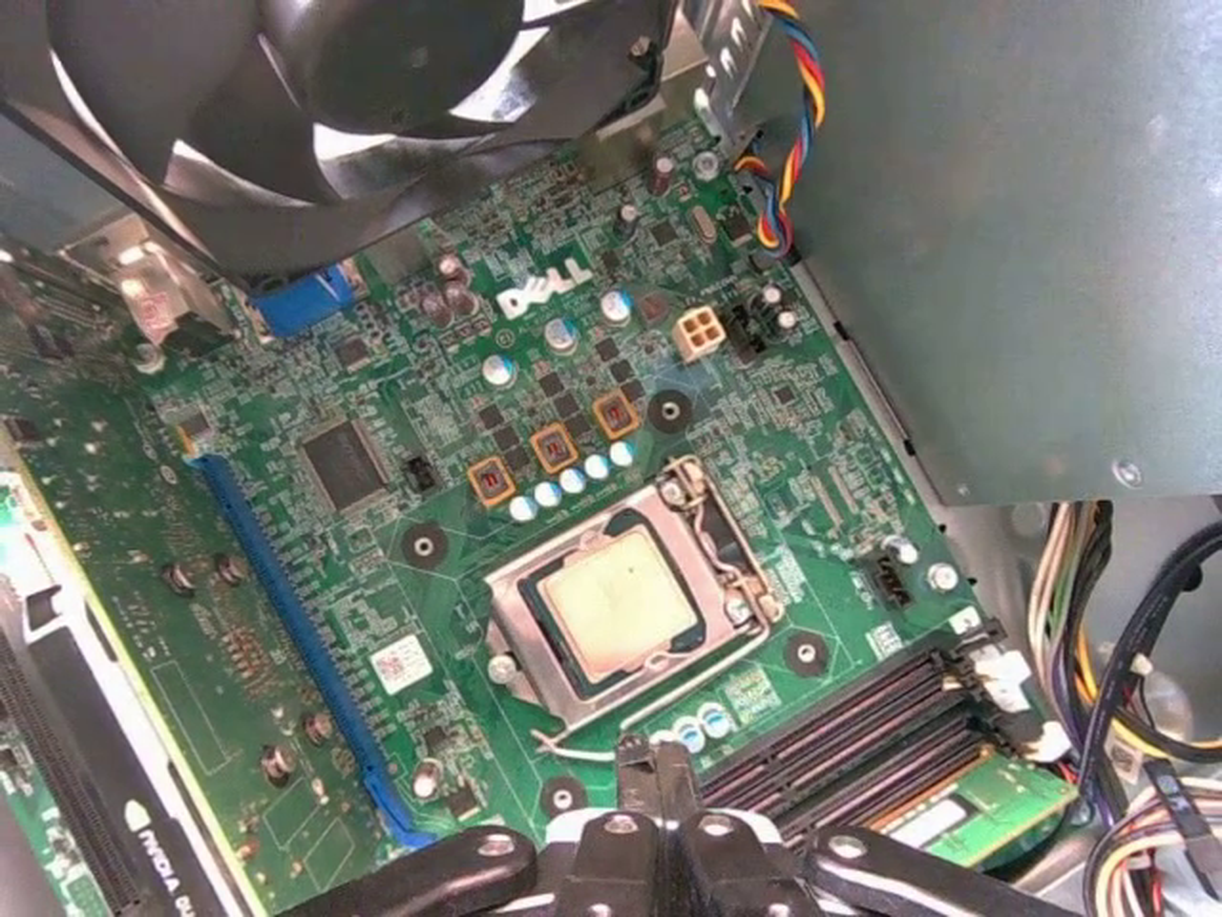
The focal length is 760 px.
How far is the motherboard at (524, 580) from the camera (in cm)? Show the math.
Real size ≈ 18.7 cm
Opposite edges: (143, 691), (904, 470)
Size in the image = √((904 − 143)² + (691 − 470)²) = 792 px
Distance = focal length × real size ÷ size in the image = 760 × 18.7 ÷ 792 = 17.9 cm
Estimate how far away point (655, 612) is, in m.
0.20
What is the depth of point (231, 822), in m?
0.13
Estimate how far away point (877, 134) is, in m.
0.16
